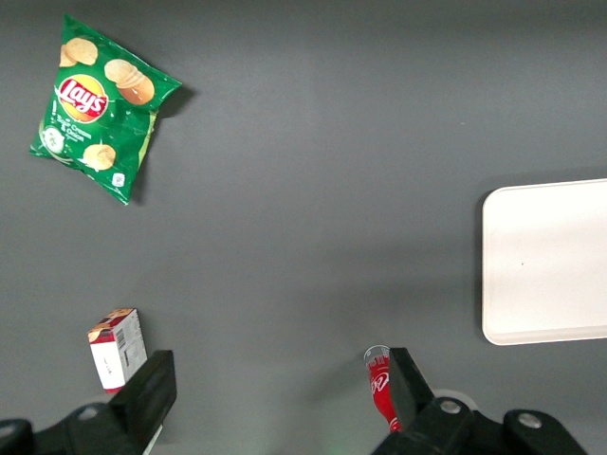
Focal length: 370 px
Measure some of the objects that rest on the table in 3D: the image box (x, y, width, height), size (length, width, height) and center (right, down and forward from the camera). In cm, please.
1. green chip bag: [30, 15, 150, 189], [19.8, 16.4, 7.4], [-29.4, -16.4, 53.4] cm

